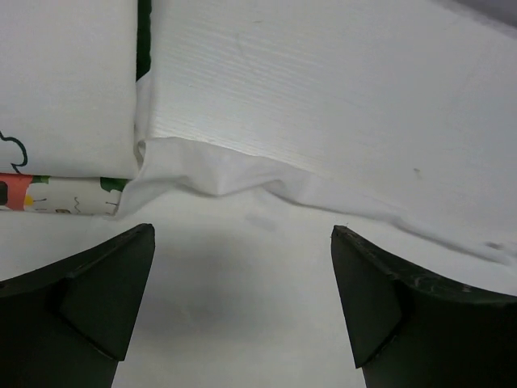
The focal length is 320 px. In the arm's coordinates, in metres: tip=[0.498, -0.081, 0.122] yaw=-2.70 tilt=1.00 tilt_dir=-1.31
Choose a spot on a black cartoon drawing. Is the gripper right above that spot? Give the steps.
Black cartoon drawing: pixel (23, 152)
Going straight down, the gripper lands at: (209, 229)
Gap right in the image ≈ -0.109 m
Gap up in the image ≈ 0.041 m
Image right, in the arm's axes = (cos(yaw), sin(yaw)) = (cos(-2.70), sin(-2.70)) = (-0.904, -0.427)
Image up, in the arm's axes = (-sin(yaw), cos(yaw)) = (0.427, -0.904)
Move = gap right * image right + gap up * image up = -0.109 * (-0.904, -0.427) + 0.041 * (0.427, -0.904) = (0.116, 0.009) m
Target = tip + move = (0.498, -0.081) + (0.116, 0.009) = (0.614, -0.072) m
Distance to move = sqrt(0.116^2 + 0.009^2) = 0.116 m
Lined up (within 0.02 m)? 0.116 >= 0.02, so no
